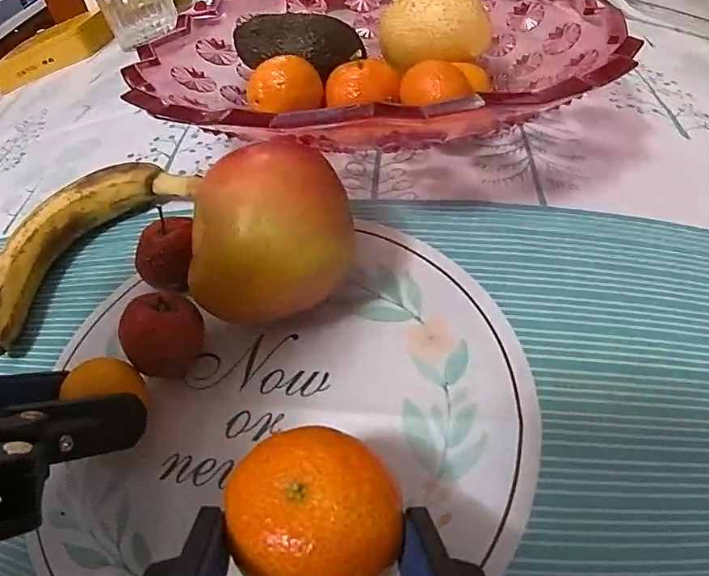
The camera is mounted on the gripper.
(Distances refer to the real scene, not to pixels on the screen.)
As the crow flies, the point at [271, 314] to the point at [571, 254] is 12.7 centimetres.
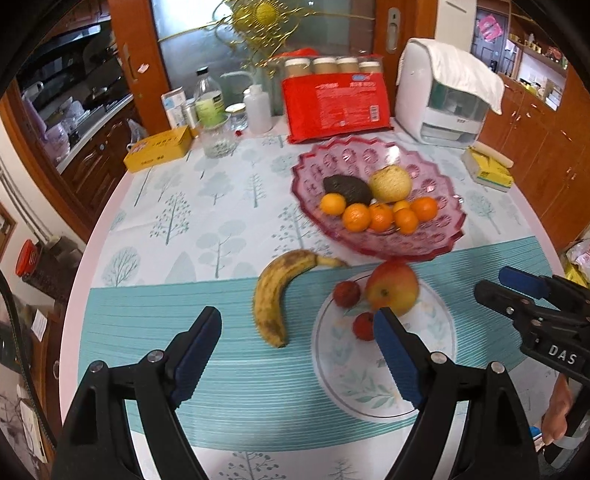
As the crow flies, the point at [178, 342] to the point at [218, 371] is 19.8 centimetres.
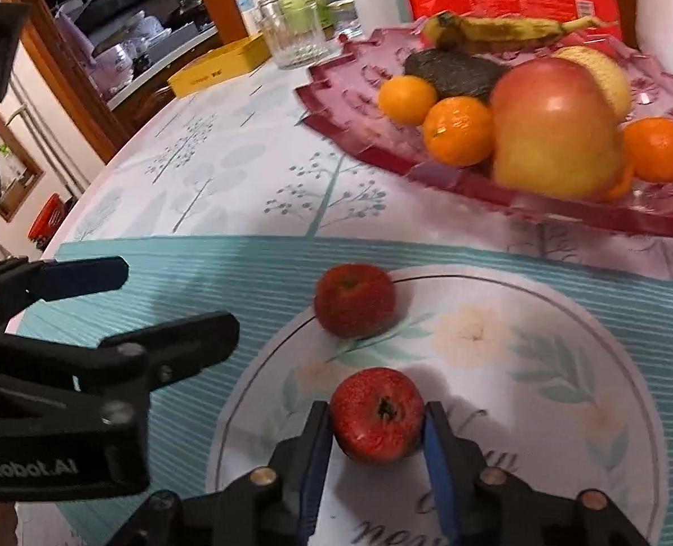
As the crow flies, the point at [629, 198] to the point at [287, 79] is 39.9 centimetres.
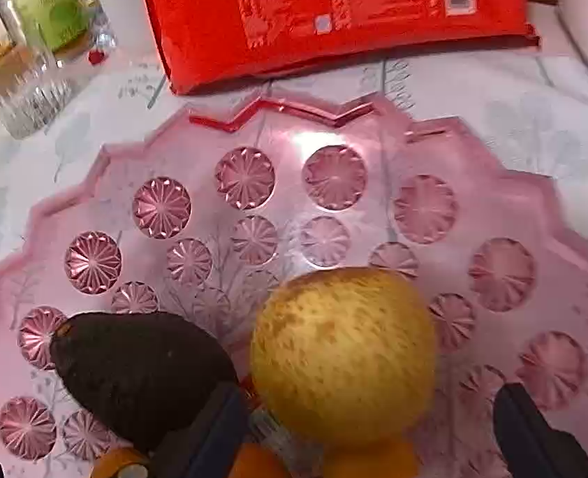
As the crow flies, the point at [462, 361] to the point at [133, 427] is 13.1 centimetres.
